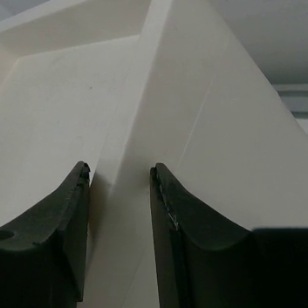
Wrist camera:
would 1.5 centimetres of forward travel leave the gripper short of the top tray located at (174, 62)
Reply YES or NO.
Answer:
YES
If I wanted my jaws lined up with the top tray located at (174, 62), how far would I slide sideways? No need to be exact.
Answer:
Close to 0.02 metres to the right.
